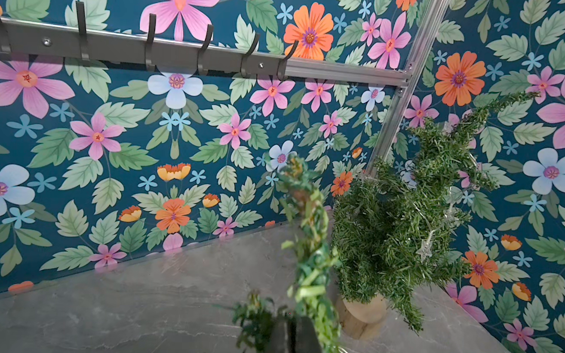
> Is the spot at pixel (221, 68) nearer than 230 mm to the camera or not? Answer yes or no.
no
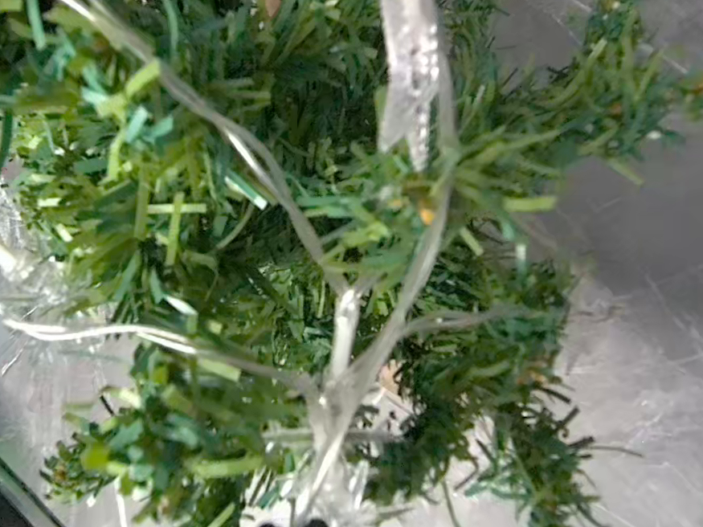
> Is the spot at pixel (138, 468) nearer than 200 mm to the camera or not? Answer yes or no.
yes
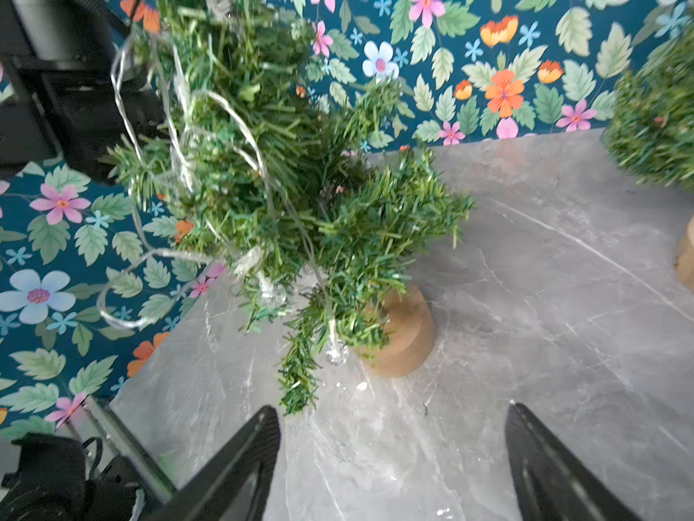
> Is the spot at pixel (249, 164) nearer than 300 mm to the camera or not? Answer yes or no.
yes
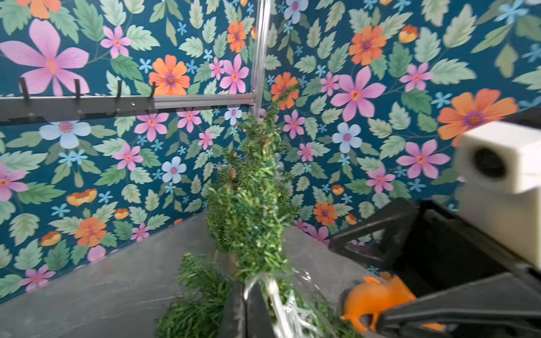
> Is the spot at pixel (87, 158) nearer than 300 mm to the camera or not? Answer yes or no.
no
